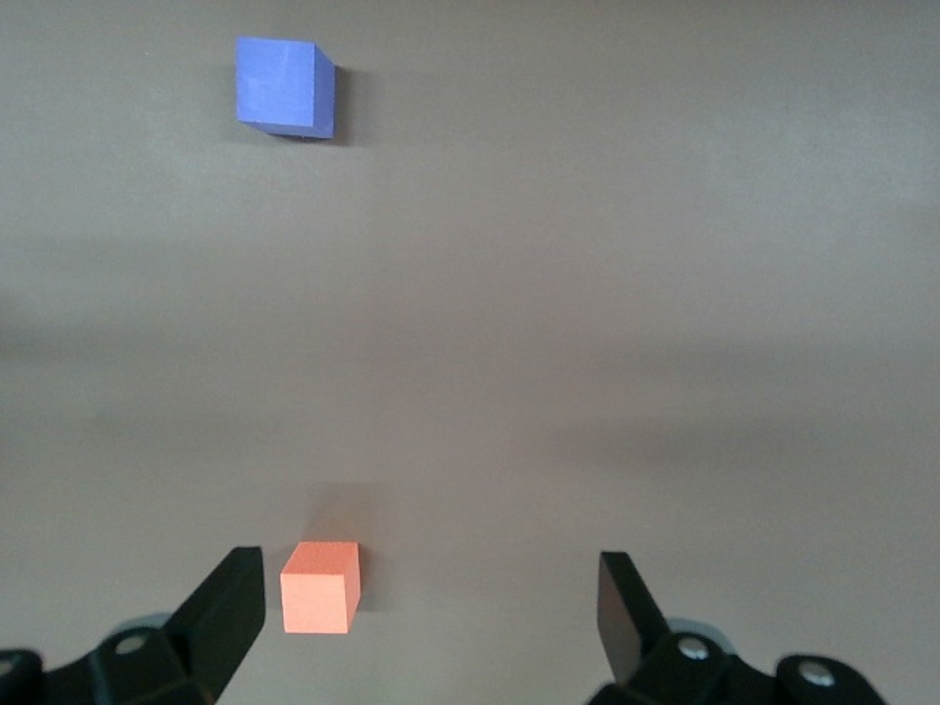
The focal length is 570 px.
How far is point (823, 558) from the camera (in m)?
0.58
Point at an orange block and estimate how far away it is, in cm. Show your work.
Pixel: (320, 588)
Edges: (320, 541), (320, 633)
Apparent size = 633 - 541 = 92 px
Real size ≈ 8.5 cm
Distance from the camera = focal length * real size / apparent size = 570 * 8.5 / 92 = 52.7 cm
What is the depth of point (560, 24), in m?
0.47
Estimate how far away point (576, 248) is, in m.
0.51
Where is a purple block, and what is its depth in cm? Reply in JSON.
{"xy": [284, 85], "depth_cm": 43.0}
